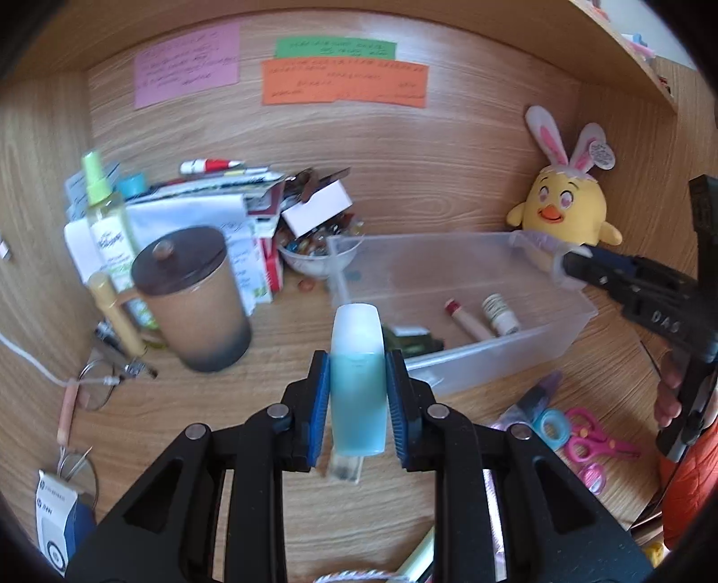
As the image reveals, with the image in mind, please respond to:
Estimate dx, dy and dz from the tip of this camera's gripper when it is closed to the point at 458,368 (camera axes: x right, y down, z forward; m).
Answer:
(0.075, 0.024, 0.061)

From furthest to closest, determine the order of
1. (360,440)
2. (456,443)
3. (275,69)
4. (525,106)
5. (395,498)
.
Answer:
(525,106) > (275,69) > (395,498) > (360,440) > (456,443)

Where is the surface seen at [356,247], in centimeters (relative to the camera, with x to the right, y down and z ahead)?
(-0.2, -4.5, 29.2)

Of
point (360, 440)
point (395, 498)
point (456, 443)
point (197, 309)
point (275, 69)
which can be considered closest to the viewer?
point (456, 443)

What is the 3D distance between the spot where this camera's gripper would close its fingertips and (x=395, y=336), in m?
0.064

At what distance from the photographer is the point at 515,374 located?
0.798 feet

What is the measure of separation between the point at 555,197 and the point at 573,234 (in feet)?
0.202

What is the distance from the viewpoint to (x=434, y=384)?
0.201m

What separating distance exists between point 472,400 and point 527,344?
0.072 m

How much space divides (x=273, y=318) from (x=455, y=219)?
325mm

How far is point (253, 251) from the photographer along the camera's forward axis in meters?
0.269

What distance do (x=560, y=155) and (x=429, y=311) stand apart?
35.0 centimetres

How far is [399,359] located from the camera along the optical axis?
109 mm

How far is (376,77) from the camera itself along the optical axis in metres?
0.270

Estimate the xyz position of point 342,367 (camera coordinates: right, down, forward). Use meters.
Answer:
(-0.007, 0.032, 0.112)

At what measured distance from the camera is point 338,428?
11.3 cm

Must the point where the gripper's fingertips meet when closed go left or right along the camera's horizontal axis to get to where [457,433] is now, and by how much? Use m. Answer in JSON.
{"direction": "right", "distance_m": 0.027}

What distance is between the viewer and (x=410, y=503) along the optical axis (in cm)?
15.5

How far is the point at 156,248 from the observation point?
172mm

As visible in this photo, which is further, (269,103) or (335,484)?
(269,103)

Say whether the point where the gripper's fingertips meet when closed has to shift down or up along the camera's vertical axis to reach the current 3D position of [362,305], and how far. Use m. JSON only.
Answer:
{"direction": "up", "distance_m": 0.027}

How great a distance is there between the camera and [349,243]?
0.940 ft

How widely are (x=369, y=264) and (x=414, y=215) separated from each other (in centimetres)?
15.0

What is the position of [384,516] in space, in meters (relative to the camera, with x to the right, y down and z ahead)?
(0.018, 0.161, 0.147)

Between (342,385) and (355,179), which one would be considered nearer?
(342,385)

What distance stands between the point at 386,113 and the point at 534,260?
0.270 metres

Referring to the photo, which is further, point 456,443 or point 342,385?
point 342,385
